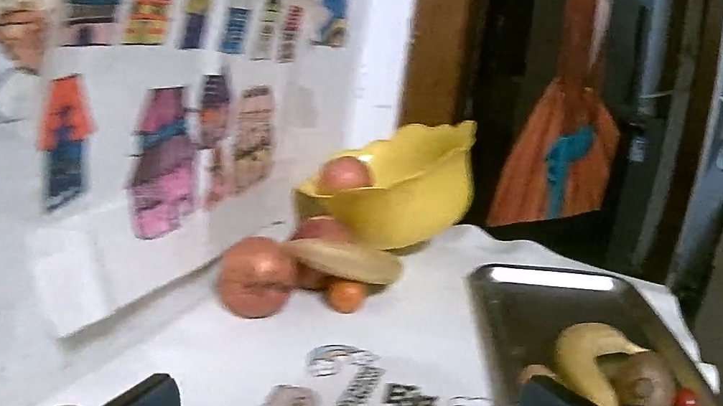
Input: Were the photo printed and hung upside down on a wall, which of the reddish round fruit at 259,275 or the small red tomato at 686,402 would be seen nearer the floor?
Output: The reddish round fruit.
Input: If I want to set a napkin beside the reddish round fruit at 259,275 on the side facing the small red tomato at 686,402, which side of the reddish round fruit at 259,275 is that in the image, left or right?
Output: Right.
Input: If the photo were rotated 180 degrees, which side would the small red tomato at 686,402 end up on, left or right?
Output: Left.
